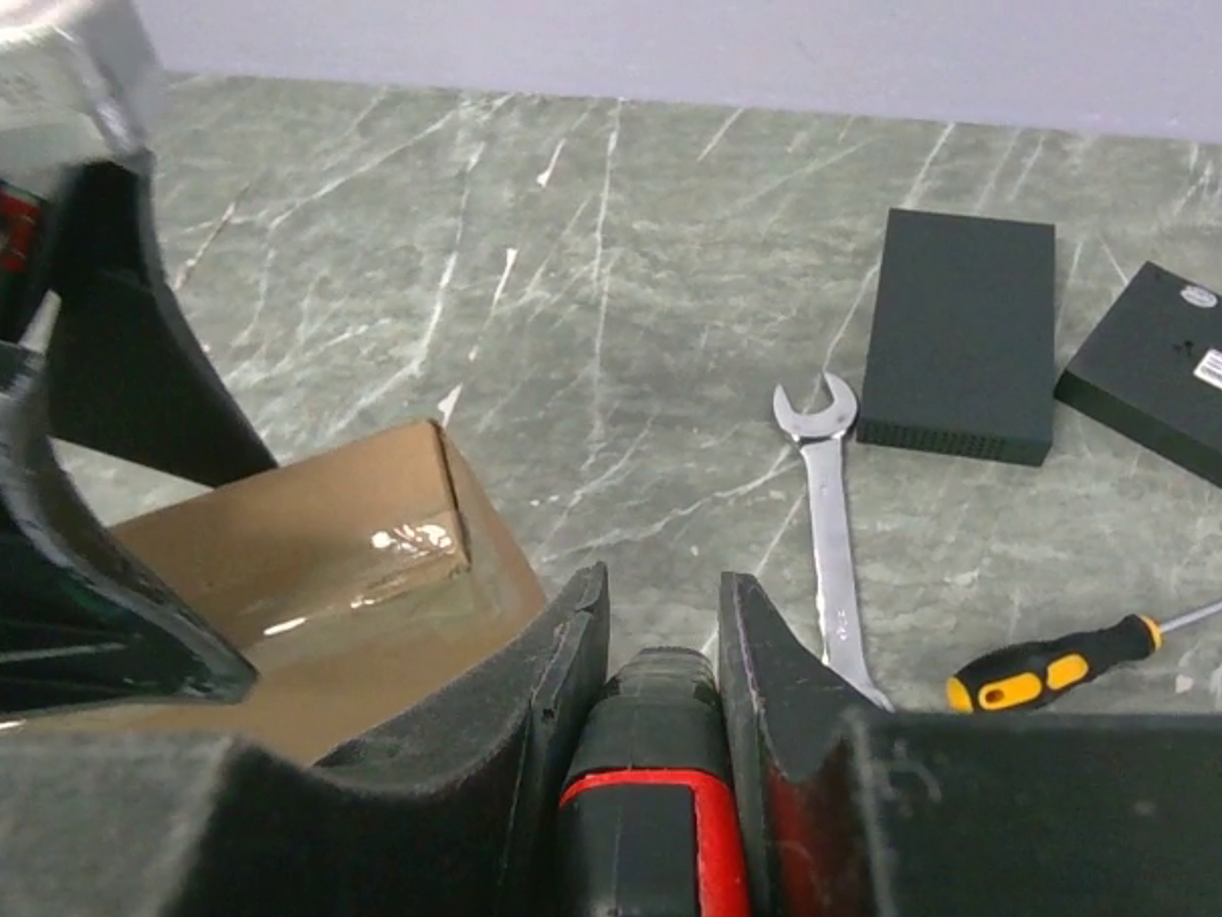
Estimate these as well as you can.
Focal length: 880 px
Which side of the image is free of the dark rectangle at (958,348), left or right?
left

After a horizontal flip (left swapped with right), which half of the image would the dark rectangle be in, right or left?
left

